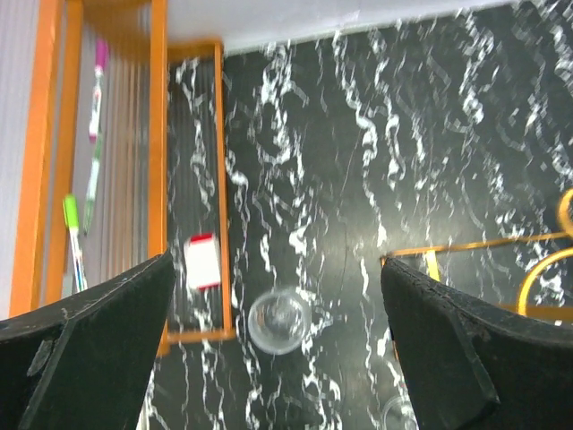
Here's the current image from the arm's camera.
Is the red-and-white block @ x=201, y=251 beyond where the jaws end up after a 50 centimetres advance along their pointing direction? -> no
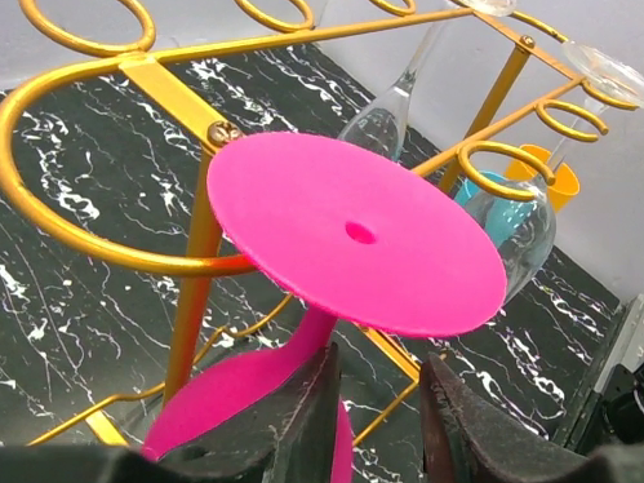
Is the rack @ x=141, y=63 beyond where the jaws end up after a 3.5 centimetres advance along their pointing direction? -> yes
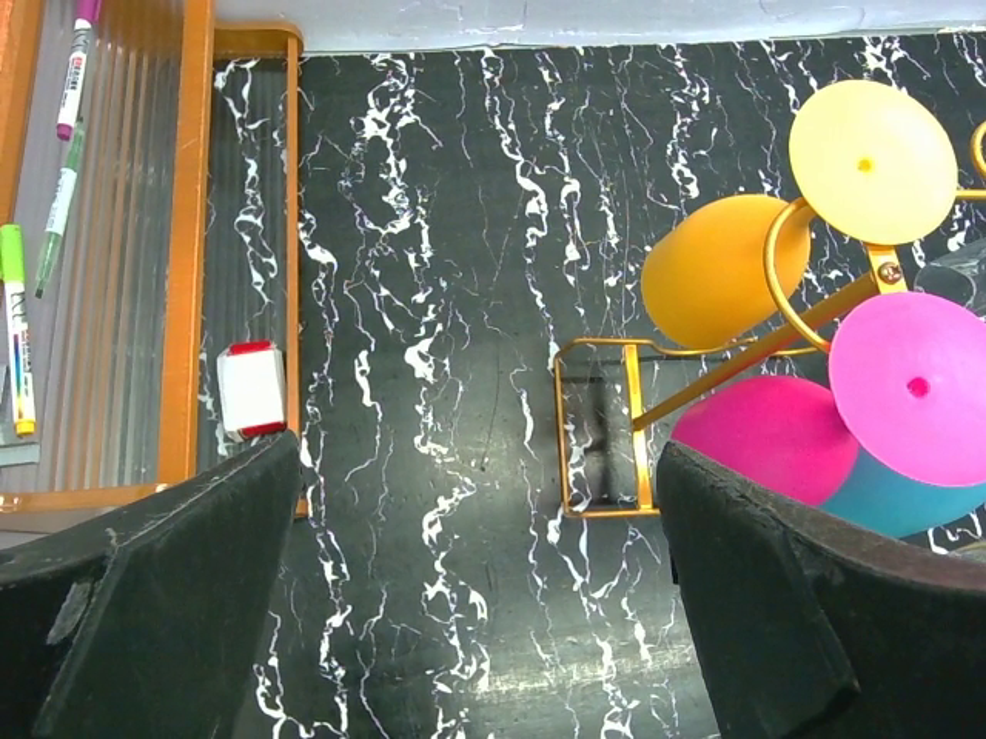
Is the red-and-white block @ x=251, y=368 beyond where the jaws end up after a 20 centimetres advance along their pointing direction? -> yes
